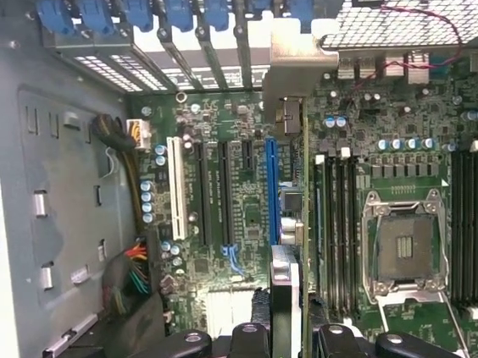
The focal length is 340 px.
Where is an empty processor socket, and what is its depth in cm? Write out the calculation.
Pixel: (407, 245)
Edges: (403, 201), (406, 291)
Size in the image = sqrt((406 - 403)^2 + (291 - 201)^2) = 90 px
Physical size: about 8.1 cm
Distance from the camera = focal length * physical size / size in the image = 340 * 8.1 / 90 = 30.6 cm
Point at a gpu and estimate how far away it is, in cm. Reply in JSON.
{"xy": [286, 278], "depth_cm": 13.4}
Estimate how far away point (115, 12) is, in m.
0.17
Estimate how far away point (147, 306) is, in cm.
24.4
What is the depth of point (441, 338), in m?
0.31
